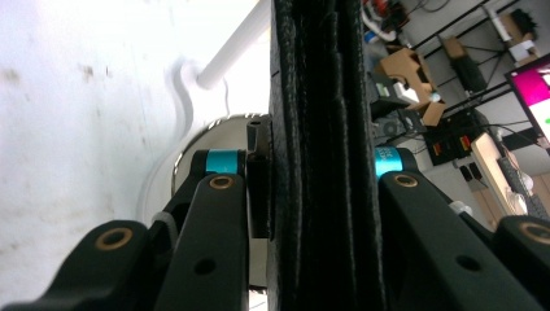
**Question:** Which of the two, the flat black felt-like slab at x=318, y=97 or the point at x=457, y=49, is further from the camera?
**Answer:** point at x=457, y=49

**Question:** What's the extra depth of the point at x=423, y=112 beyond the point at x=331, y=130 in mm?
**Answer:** 2089

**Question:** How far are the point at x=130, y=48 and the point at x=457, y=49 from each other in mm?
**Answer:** 3157

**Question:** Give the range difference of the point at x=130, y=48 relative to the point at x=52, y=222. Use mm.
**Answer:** 86

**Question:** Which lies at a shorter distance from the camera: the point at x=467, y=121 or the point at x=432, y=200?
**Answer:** point at x=432, y=200

